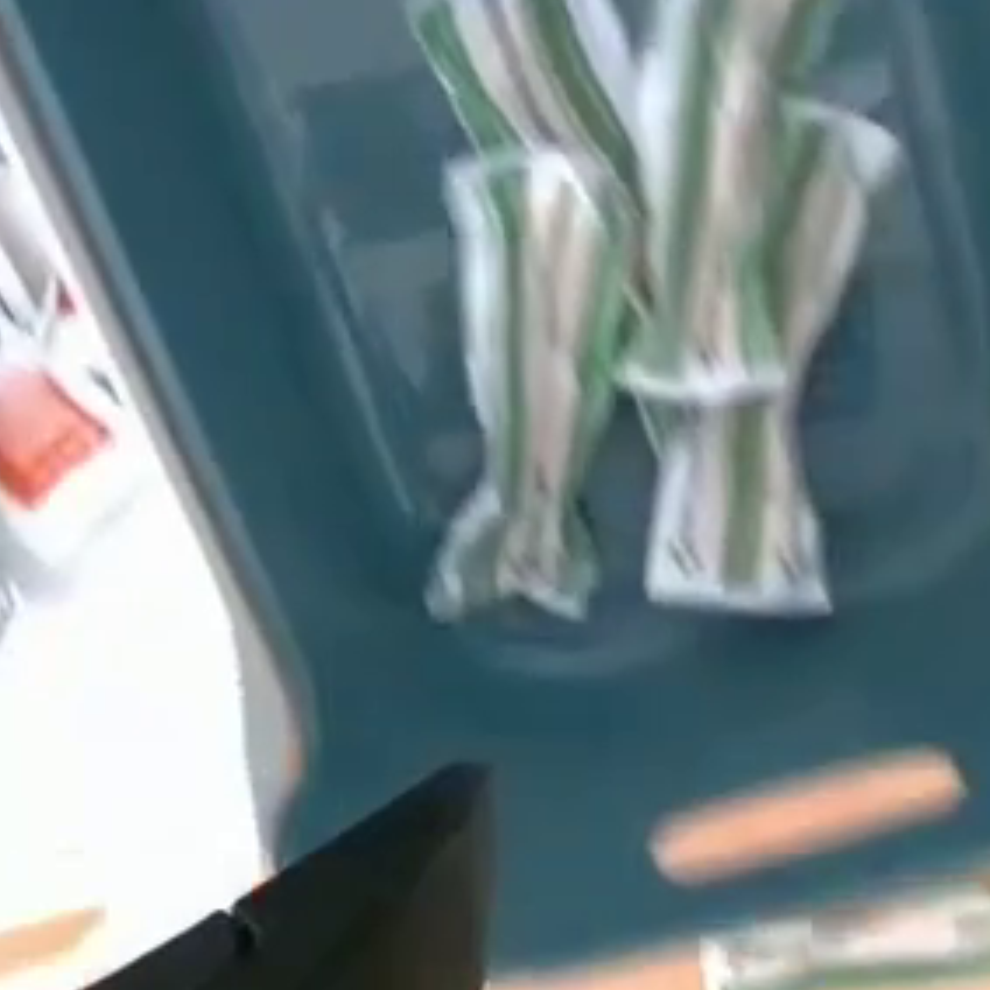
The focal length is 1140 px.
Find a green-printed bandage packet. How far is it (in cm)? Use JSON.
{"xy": [540, 204], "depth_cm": 18.6}
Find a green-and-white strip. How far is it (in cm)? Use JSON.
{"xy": [732, 557], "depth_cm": 20.5}
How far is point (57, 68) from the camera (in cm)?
14.7
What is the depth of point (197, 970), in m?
0.07
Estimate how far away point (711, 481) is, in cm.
20.0
